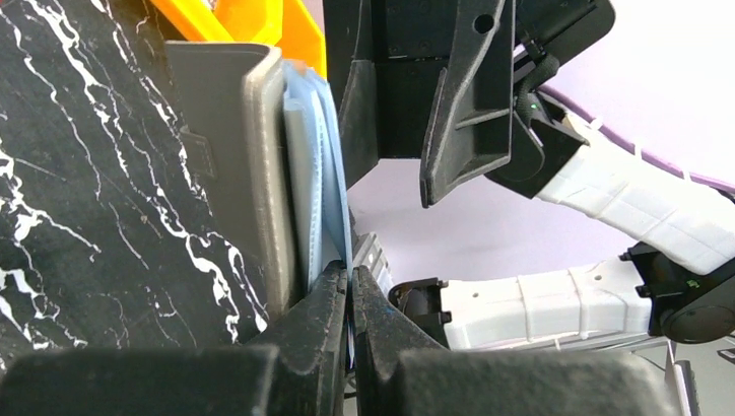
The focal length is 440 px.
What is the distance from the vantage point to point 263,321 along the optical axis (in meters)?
0.42

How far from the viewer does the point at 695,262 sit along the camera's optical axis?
372 mm

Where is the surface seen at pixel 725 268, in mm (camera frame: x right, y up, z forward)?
(298, -50, 368)

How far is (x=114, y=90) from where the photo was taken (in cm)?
33.9

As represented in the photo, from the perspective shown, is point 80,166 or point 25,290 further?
point 80,166

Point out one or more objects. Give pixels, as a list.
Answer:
- card holder (239, 146)

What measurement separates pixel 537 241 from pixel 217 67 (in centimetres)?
69.8

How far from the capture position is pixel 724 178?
63.1cm

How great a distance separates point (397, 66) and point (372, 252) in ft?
1.85

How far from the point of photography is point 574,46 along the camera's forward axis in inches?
11.15

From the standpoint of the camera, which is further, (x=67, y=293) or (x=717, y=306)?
(x=717, y=306)

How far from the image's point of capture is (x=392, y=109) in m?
0.23

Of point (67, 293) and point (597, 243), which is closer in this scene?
point (67, 293)

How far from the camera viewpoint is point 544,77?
28.9cm

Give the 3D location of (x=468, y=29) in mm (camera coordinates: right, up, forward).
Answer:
(42, 73, 183)

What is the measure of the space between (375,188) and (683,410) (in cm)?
55.8

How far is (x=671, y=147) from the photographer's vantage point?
633 mm

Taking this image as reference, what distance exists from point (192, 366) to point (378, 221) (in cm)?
74.9
